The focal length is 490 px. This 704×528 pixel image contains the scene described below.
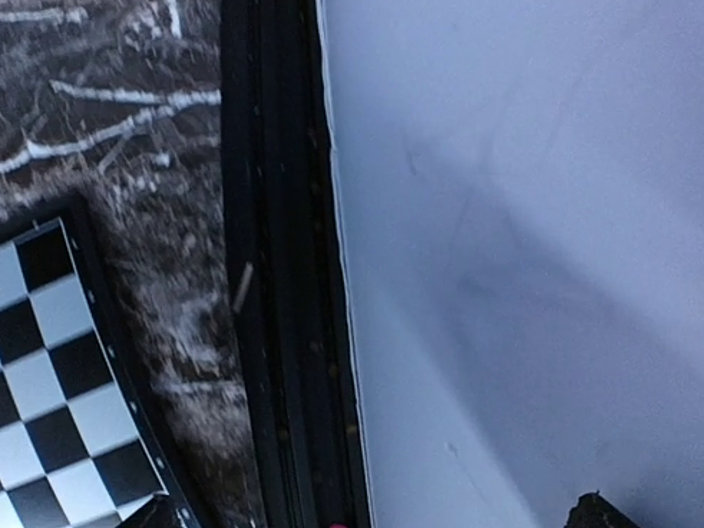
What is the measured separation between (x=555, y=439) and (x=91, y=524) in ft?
0.809

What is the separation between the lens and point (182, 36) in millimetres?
290

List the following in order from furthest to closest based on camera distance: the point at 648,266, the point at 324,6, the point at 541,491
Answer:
the point at 324,6, the point at 541,491, the point at 648,266

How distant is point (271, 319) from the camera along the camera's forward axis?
28.7 centimetres

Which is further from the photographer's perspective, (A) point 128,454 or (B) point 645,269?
(A) point 128,454

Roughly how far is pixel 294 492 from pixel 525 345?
21.1 centimetres

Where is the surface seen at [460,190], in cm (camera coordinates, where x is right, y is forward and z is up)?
(3.6, 16.0, 2.5)

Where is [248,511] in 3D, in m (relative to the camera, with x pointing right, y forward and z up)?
(-0.061, 0.257, -0.143)

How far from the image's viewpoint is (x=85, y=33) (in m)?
0.276

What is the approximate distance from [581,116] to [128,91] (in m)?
0.275

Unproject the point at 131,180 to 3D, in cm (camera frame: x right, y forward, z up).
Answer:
(-13.2, 27.1, 5.0)

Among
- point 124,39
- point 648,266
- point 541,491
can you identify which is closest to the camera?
point 648,266

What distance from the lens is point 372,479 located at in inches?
12.08

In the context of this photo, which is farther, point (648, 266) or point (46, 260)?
point (46, 260)

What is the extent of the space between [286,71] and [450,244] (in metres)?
0.216

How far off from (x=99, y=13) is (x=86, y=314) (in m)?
0.206

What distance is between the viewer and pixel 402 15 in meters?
0.200

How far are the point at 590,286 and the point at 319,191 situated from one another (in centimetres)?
24.6

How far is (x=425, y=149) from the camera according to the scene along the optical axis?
7.48 inches

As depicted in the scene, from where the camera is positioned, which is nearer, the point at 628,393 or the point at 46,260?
the point at 628,393

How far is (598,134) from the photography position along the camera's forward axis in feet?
0.305

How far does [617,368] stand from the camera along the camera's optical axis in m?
0.092

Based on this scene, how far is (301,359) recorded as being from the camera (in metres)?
0.295
